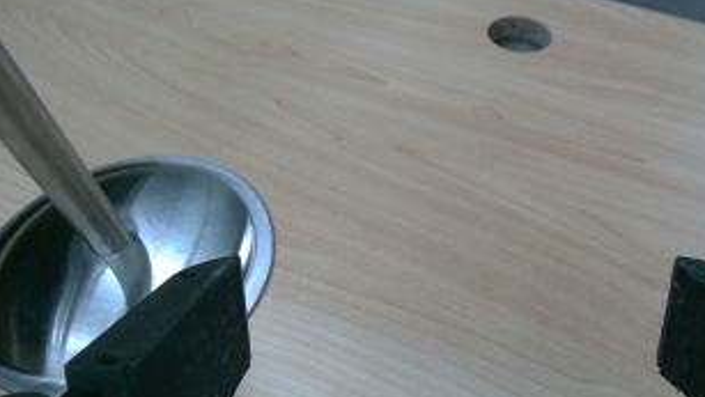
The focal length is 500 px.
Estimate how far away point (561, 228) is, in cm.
27.2
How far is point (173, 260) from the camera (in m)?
0.26
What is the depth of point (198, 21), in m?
0.39
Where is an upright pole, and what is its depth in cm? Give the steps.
Position in the image: (17, 122)
Endpoints: (9, 153), (54, 121)
Apparent size = √((54 - 9)² + (153 - 121)²) = 55 px
Physical size ≈ 1.9 cm
Depth = focal length · physical size / apparent size = 500 · 1.9 / 55 = 17.3 cm
